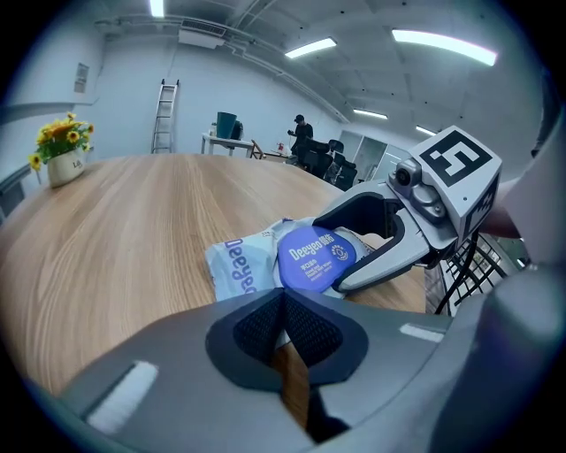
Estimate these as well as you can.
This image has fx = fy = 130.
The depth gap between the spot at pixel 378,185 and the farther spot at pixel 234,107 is 2.589 m.
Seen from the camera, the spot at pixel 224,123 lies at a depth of 1.193 m.
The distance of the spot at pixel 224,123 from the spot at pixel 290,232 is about 1.642 m.
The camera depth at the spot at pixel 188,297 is 0.087 m.
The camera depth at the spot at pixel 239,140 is 1.555 m.
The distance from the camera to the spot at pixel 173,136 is 2.333 m.
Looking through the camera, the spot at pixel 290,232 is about 0.149 m away.
